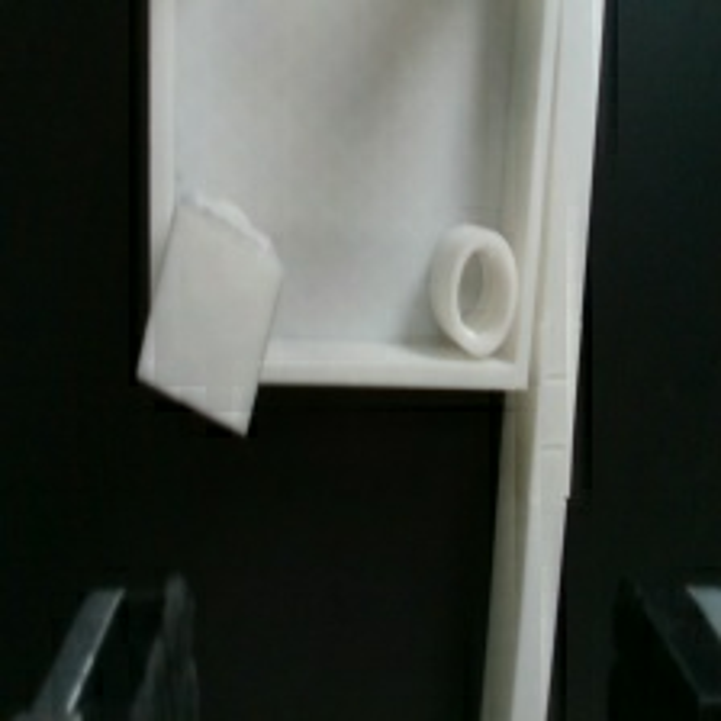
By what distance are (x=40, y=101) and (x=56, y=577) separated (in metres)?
0.116

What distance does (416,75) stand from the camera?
0.780ft

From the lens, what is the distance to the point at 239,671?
0.832 feet

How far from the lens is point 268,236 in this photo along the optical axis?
0.755 ft

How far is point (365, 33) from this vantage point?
0.230 metres

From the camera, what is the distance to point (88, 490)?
0.226 m

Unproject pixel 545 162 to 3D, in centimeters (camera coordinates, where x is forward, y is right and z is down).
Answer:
(23.4, 8.2, -5.0)

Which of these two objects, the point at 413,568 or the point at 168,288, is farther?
the point at 413,568

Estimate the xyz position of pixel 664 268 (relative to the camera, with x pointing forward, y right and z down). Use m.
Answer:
(0.285, 0.167, -0.027)

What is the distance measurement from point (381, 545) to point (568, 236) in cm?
12.5

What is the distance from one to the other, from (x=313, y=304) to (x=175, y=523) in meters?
0.086

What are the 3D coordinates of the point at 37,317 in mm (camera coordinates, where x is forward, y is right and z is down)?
(213, -137, -9)

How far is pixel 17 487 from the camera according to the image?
21.9cm

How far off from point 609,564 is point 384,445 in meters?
0.148

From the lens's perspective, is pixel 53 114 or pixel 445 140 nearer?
pixel 53 114

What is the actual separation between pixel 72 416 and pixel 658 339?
301 millimetres

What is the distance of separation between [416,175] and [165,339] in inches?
5.46

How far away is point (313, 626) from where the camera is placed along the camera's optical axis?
26.0cm

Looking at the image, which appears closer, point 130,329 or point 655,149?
point 130,329

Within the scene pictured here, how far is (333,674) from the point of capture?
26.6cm

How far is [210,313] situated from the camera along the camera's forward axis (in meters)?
0.141

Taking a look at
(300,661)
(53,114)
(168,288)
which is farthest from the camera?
(300,661)

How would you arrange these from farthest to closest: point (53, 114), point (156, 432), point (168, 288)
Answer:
point (156, 432)
point (53, 114)
point (168, 288)
